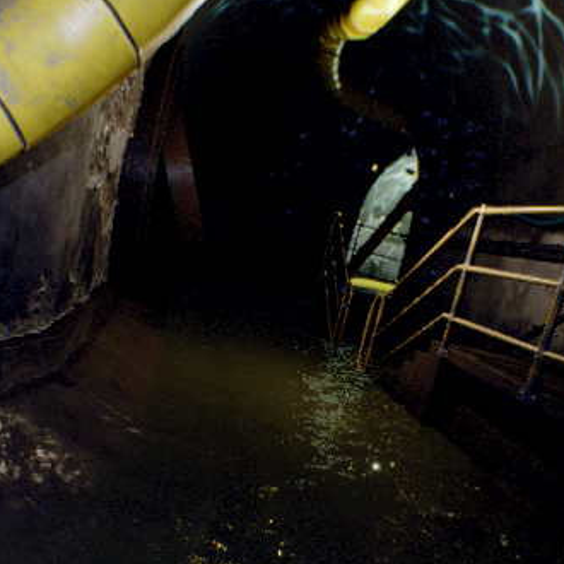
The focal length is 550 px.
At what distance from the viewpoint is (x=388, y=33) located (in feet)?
27.6

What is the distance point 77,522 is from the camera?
2.28 meters

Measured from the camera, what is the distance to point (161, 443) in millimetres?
3320

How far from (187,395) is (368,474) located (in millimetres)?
1583

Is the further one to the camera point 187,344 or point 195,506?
point 187,344

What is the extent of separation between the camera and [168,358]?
5.35m

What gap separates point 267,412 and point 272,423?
0.85 feet

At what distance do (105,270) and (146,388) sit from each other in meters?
1.88

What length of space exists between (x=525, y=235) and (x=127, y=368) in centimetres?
485

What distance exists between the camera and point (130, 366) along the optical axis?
4377 mm

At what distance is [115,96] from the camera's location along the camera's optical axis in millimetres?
4162

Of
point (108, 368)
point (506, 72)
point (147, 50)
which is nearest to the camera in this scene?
point (147, 50)

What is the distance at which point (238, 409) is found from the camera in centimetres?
452

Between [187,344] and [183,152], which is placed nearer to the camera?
[183,152]

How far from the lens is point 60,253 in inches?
133

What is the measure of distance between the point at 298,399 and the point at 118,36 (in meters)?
4.44

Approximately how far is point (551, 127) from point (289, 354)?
424 centimetres

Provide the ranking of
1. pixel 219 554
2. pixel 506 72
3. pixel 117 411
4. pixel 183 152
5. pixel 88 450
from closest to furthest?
pixel 219 554
pixel 88 450
pixel 117 411
pixel 183 152
pixel 506 72

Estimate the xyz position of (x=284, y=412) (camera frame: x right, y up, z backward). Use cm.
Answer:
(1, -127, -513)

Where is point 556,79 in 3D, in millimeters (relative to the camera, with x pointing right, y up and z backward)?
(2869, 2086, -6176)

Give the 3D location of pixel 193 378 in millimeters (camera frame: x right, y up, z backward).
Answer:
(-835, -926, -5013)

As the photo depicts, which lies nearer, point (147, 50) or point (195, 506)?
point (147, 50)

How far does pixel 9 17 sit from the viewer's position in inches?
66.3
